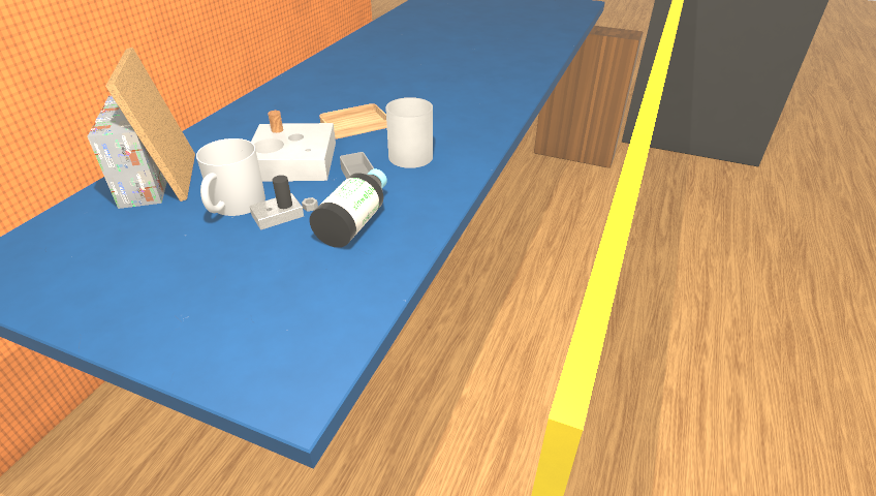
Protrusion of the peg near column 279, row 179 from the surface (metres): 0.042 meters
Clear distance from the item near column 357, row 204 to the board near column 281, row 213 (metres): 0.045 meters
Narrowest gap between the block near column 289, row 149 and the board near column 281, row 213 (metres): 0.060 meters
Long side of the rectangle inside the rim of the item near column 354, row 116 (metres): 0.108 meters
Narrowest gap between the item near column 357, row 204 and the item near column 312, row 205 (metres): 0.040 meters
